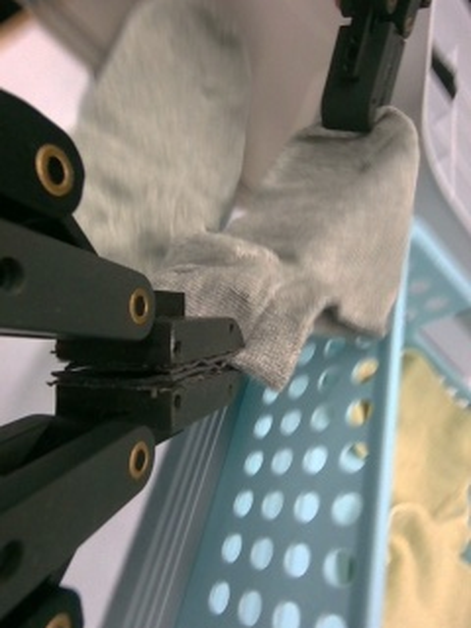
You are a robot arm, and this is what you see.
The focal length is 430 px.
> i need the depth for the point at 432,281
18.9cm
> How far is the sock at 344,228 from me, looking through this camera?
14.9cm
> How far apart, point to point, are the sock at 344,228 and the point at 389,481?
8.3cm
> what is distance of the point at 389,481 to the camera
11.3cm
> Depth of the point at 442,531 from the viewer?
23.9cm
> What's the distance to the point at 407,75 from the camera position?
27.9cm
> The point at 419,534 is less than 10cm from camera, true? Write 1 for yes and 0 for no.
0
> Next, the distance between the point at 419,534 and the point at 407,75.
28.0cm
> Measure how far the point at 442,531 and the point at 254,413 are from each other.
14.9cm
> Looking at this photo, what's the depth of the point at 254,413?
17.9cm
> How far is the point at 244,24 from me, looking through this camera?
28.6cm
